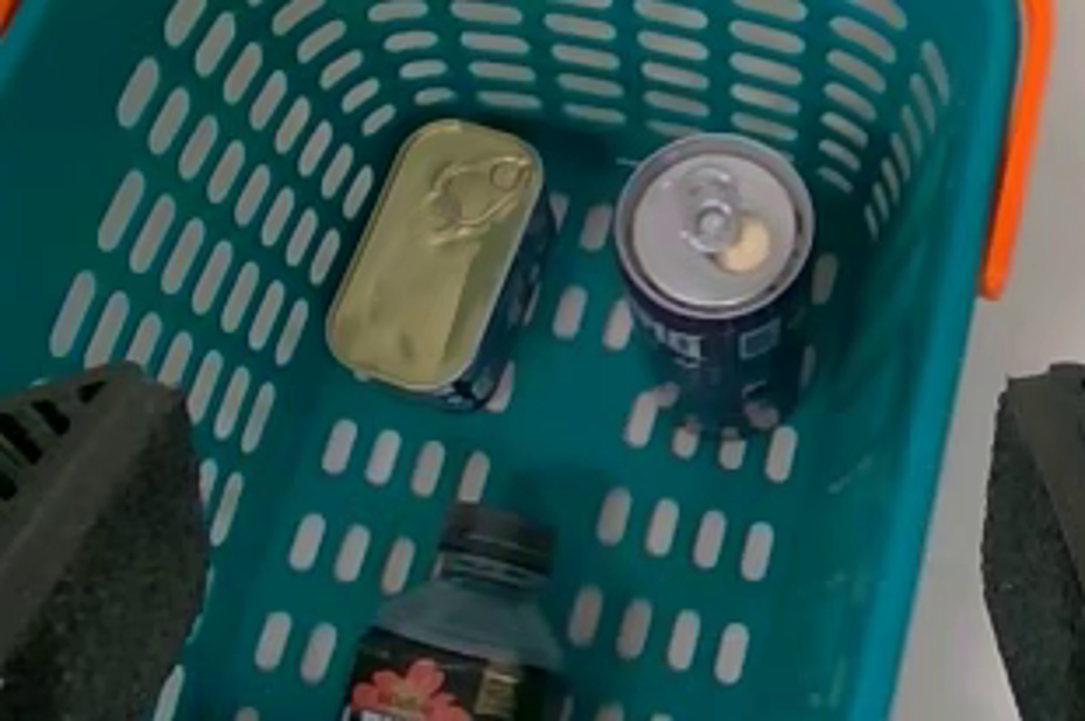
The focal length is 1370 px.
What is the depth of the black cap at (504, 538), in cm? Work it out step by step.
True size ~ 3.6 cm
Edge pixels: (446, 523), (551, 550)
Size in pixels = sqrt((551 - 446)**2 + (550 - 523)**2) = 108 px
Depth = focal length * true size / size in pixels = 1370 * 3.6 / 108 = 45.7 cm
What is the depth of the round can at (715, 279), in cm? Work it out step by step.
True size ~ 5.1 cm
Edge pixels: (622, 271), (807, 287)
Size in pixels = sqrt((807 - 622)**2 + (287 - 271)**2) = 186 px
Depth = focal length * true size / size in pixels = 1370 * 5.1 / 186 = 37.6 cm
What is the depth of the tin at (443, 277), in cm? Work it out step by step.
True size ~ 10.4 cm
Edge pixels: (396, 387), (505, 133)
Size in pixels = sqrt((505 - 396)**2 + (387 - 133)**2) = 276 px
Depth = focal length * true size / size in pixels = 1370 * 10.4 / 276 = 51.6 cm
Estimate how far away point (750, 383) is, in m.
0.437
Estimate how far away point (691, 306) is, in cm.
37.1
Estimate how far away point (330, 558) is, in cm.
51.0
